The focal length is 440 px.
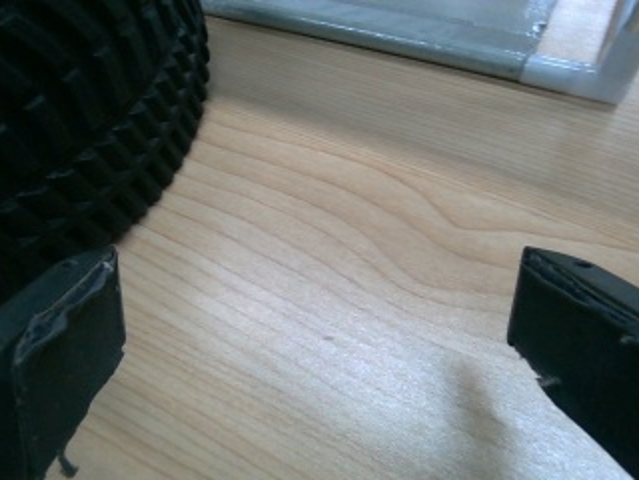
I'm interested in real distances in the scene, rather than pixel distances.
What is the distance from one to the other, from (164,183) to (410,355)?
0.105m

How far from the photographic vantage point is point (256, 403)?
119 mm

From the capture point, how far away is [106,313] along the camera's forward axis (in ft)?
0.255

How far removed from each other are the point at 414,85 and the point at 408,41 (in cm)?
2.3

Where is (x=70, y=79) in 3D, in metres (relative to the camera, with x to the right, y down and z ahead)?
(-0.071, -0.046, 0.116)

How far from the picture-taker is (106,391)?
0.397 ft

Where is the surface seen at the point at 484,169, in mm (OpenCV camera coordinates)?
(58, -25, 160)

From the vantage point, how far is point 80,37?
0.118 metres

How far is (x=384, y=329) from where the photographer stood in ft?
0.424

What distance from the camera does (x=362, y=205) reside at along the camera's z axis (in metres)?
0.154

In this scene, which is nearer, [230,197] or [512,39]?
[230,197]

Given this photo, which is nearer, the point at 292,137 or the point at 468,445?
the point at 468,445

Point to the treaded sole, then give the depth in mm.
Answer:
[4,129], 104 mm

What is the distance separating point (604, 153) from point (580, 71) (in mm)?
34

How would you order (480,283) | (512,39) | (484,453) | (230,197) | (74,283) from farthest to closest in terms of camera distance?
(512,39) > (230,197) > (480,283) > (484,453) > (74,283)

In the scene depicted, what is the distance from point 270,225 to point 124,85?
0.067m

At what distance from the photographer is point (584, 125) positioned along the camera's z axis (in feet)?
0.554

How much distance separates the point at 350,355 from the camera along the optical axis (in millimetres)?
125
